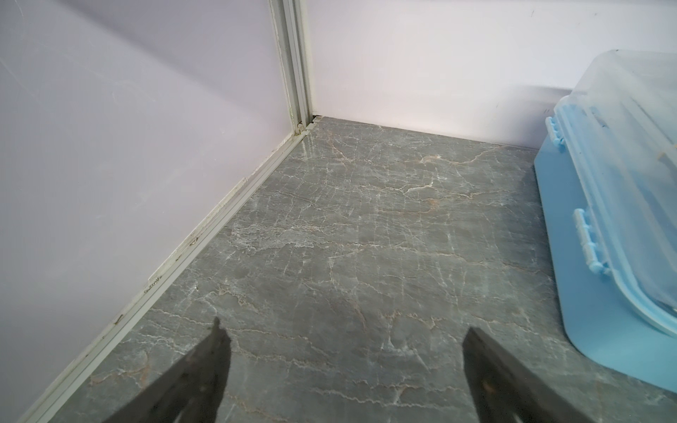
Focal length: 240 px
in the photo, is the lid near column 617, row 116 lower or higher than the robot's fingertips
The lid near column 617, row 116 is higher in the photo.
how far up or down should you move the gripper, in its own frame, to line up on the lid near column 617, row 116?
Shift 2.5 inches up.
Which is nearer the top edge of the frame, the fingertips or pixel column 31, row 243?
Pixel column 31, row 243 is nearer the top of the frame than the fingertips.
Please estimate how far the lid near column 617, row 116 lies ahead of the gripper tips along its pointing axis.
5.6 inches ahead.
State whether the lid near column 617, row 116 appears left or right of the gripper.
Right, no doubt.
